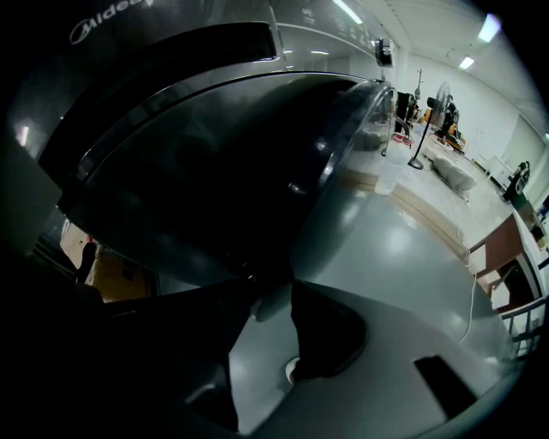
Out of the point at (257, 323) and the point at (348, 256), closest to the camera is the point at (257, 323).
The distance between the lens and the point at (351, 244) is 67.3 centimetres.
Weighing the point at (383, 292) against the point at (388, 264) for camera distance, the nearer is the point at (383, 292).
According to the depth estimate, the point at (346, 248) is 66.3 centimetres from the camera.
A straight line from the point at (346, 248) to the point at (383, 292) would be 31.6 centimetres long.
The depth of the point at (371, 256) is 61.7 centimetres.
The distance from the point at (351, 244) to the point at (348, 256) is 7.9 centimetres.
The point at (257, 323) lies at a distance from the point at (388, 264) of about 77.5 centimetres.
